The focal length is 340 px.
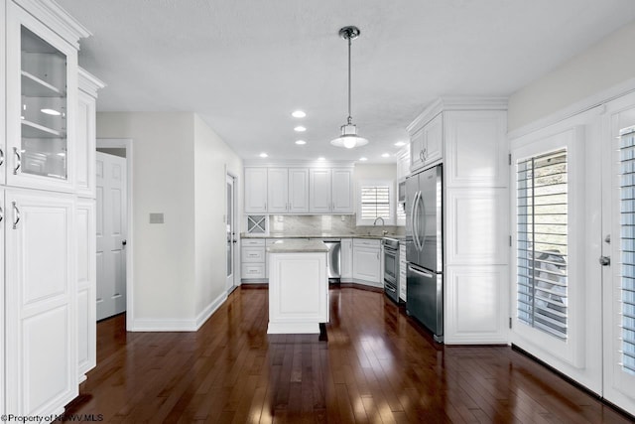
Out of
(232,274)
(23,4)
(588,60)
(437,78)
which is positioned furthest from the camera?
(232,274)

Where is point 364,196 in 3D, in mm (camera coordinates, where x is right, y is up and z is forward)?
(996, 336, 7223)

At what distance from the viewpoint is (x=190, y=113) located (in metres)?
3.94

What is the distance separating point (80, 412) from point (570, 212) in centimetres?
374

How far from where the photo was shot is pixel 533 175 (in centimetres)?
306

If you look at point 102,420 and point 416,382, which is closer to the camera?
point 102,420

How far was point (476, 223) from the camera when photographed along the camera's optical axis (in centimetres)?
349

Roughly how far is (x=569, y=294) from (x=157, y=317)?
4.02 metres

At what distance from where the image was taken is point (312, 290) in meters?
3.84

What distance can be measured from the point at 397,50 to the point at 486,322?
2745 mm

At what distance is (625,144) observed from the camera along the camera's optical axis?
7.29 ft

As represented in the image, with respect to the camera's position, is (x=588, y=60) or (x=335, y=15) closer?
(x=335, y=15)

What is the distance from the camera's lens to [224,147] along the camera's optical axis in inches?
212

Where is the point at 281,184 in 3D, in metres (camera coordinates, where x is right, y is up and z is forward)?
(-0.74, 0.57, 7.03)

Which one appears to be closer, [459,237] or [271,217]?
[459,237]

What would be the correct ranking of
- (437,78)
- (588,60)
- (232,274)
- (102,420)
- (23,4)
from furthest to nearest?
(232,274) → (437,78) → (588,60) → (102,420) → (23,4)

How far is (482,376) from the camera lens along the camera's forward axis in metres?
2.76

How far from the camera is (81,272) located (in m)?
2.59

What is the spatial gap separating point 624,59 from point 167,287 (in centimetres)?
448

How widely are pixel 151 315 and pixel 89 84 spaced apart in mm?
2492

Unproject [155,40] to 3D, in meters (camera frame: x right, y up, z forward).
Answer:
(-1.13, 1.19, 2.38)

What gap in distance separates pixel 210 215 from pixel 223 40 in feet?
8.73

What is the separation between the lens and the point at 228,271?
6004 mm
